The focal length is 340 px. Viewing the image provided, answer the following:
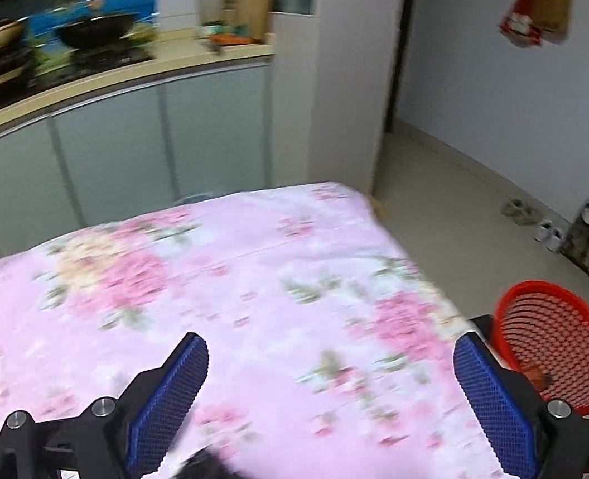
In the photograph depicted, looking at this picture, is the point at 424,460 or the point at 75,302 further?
the point at 75,302

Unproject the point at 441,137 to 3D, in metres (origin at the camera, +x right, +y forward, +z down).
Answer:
(1.024, 2.200, -0.729)

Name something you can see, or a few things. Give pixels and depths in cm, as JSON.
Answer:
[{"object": "kitchen counter", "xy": [119, 72], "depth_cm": 84.4}, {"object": "floral cloth", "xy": [246, 278], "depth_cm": 37.3}]

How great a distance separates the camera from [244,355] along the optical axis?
30.3 cm

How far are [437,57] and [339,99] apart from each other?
1457 millimetres

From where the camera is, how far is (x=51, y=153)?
84.8cm

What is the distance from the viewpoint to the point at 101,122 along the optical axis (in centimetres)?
90.0

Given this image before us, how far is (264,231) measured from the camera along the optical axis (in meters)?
0.433

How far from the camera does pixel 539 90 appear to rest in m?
1.438

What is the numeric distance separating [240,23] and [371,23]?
1.635 ft

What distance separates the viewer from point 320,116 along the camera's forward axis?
3.351 feet

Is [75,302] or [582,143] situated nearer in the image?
[75,302]

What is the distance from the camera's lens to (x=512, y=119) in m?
1.668

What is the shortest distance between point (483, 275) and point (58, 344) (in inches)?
58.74

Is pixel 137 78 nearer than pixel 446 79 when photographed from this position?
Yes

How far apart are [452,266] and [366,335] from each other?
121.4 centimetres

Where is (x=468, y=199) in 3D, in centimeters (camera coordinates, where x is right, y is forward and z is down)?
(99.7, 179.2, -23.6)

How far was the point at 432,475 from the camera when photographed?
21.2 centimetres
